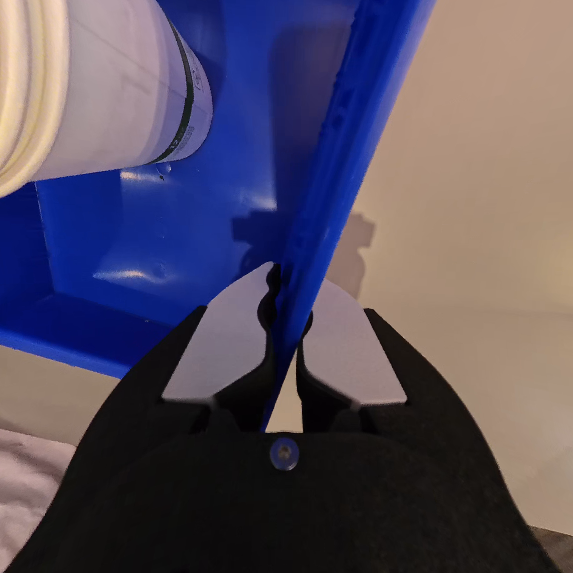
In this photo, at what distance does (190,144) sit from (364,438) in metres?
0.16

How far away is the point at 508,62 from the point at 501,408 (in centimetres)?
25.9

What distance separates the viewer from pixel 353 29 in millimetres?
113

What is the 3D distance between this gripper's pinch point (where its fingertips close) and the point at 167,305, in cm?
11.9

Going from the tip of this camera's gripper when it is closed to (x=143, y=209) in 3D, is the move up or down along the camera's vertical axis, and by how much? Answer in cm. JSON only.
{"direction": "up", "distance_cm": 4.5}

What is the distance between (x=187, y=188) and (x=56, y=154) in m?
0.10

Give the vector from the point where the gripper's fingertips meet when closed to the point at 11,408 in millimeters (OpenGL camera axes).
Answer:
(-343, -162, -157)

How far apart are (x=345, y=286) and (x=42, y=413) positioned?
39.8 centimetres

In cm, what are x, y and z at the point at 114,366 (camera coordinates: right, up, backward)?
(-12.8, -5.9, -17.9)

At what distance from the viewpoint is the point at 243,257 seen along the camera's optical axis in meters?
0.18

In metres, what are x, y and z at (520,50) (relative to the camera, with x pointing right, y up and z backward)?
(0.115, 0.116, -0.118)

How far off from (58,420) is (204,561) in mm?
401

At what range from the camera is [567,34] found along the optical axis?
11.4cm

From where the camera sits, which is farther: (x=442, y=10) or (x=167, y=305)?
(x=167, y=305)

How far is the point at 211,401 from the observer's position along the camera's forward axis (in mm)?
62

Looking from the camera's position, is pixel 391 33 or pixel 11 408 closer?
pixel 391 33

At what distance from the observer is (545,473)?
0.885 feet

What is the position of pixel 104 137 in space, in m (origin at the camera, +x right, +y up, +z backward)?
(-0.060, 0.049, -0.079)

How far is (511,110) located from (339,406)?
0.18 m

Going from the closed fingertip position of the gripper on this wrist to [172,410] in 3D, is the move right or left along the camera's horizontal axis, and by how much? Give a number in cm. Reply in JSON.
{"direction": "left", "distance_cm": 2.8}

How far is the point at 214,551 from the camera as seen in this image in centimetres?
3.7

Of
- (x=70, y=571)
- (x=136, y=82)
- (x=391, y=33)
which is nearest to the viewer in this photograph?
(x=70, y=571)

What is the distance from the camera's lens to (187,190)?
0.16 metres

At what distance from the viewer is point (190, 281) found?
0.629ft

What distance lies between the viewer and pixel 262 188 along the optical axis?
157 millimetres

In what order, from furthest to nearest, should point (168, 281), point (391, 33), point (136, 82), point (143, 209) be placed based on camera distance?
point (168, 281) → point (143, 209) → point (136, 82) → point (391, 33)

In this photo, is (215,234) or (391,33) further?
(215,234)
